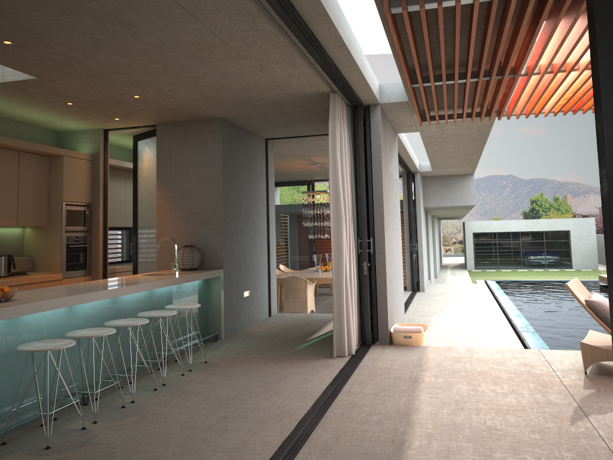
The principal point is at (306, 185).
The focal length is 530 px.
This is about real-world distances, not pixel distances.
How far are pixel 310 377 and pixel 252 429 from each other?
4.48 ft

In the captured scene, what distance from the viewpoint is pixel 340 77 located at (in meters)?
5.39

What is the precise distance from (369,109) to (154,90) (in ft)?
8.58

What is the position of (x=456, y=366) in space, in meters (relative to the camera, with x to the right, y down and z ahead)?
(1.51, 1.82, 5.32)

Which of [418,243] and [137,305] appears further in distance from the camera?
[418,243]

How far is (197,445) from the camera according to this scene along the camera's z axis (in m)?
3.43

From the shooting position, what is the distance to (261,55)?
4.75m

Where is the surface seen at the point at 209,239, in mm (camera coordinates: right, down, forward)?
(-1310, 723, 7126)

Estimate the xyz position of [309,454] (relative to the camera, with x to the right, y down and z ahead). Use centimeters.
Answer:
(2, 167, 329)

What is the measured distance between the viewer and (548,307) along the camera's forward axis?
36.2ft

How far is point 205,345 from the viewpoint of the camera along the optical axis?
6523mm

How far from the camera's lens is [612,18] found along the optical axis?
2.33m

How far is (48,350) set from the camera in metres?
3.55

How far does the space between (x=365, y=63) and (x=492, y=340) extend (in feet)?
15.8

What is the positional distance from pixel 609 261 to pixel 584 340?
3.27 m

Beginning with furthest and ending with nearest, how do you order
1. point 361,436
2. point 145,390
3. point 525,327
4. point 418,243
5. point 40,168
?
point 418,243 > point 525,327 > point 40,168 > point 145,390 > point 361,436

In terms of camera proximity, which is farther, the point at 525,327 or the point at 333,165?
the point at 525,327

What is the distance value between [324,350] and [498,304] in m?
7.24

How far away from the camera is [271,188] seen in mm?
9089

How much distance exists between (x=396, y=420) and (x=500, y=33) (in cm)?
297

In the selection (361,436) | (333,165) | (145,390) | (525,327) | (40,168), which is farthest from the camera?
(525,327)

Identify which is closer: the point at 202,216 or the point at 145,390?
the point at 145,390

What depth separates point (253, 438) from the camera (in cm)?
352
